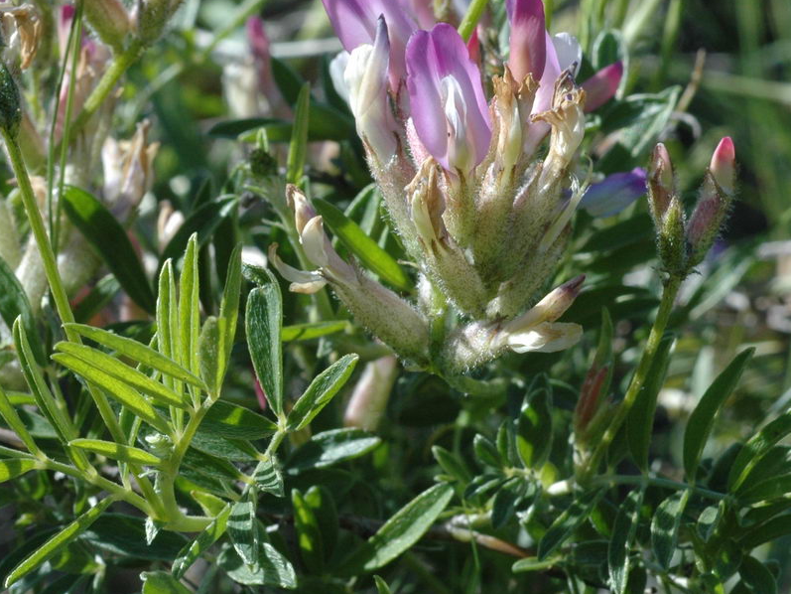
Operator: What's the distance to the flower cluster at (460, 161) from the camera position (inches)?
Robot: It's about 6.8 in away.
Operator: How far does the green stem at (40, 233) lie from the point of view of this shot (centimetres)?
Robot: The green stem at (40, 233) sits about 16.7 cm away.
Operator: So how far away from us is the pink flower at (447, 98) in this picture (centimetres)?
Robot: About 17.2 cm.
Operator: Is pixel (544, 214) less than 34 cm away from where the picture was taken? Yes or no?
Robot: yes
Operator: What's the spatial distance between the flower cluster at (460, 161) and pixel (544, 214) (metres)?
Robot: My estimate is 0.010 m.
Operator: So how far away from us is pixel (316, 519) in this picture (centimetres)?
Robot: 19.0 cm, roughly.
